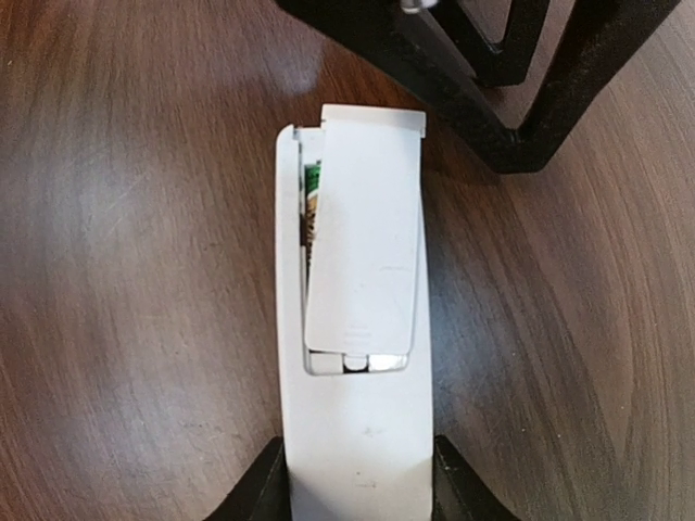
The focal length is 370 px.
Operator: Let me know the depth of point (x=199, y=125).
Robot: Roughly 107 mm.
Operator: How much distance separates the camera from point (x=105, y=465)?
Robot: Roughly 88 mm from the viewpoint.
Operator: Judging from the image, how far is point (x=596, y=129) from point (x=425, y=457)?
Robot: My estimate is 134 mm.
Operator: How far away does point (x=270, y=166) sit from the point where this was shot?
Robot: Looks like 106 mm.
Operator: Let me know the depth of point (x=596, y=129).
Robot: It's about 119 mm away.
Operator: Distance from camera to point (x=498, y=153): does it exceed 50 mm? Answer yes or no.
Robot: yes
